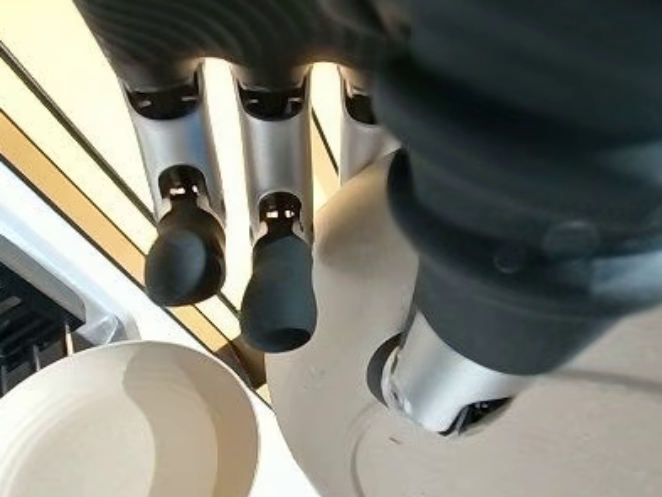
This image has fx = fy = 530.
### Is pixel (9, 455) less than 27 centimetres away from where the picture was taken?
no

### Need the farther of pixel (427, 373) and pixel (325, 4) from the camera.
pixel (427, 373)

### In this picture, how far from the camera is pixel (202, 93)?
11.3 centimetres

### What's the depth to pixel (423, 176)?
6.4 centimetres

### Quick one: depth of pixel (617, 479)?
12.6 centimetres

### Report the point-to-point distance between pixel (423, 176) and pixel (363, 307).
6.8 centimetres

### Checking: how far is pixel (363, 307) from my camera right now?
12.7 centimetres

